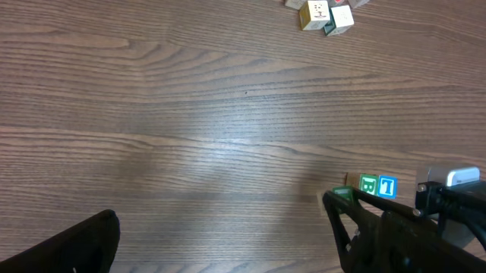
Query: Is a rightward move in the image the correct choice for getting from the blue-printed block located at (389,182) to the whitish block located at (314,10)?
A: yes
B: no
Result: B: no
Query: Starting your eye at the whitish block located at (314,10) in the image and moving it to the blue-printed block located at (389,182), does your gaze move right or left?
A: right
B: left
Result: A: right
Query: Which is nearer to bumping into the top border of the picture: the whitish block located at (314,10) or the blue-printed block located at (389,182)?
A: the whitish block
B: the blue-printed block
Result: A: the whitish block
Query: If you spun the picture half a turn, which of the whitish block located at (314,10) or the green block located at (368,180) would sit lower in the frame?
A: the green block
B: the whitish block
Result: B: the whitish block
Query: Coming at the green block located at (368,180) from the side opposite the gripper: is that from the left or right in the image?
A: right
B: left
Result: A: right
